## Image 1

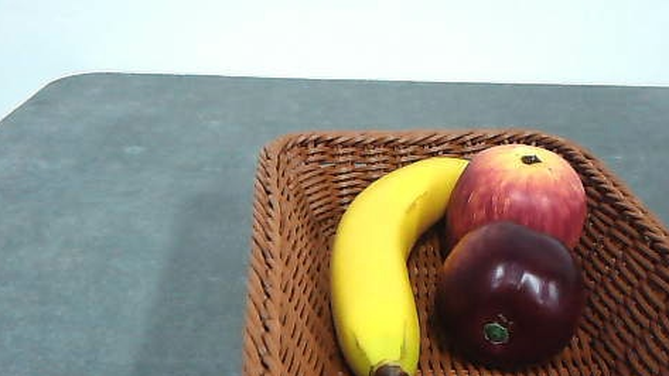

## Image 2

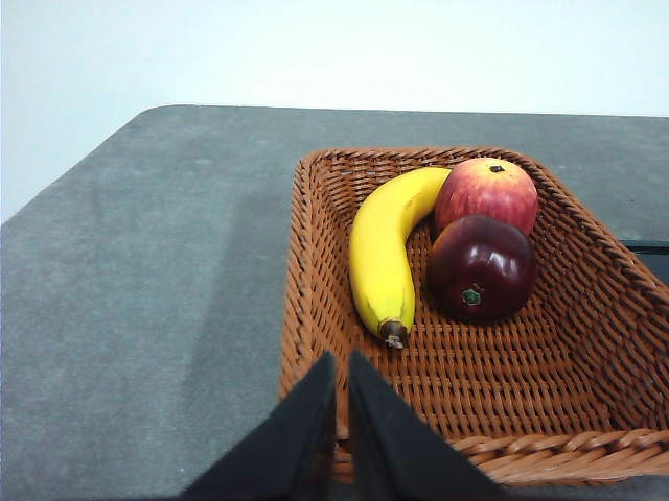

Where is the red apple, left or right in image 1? right
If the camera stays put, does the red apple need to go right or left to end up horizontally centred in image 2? left
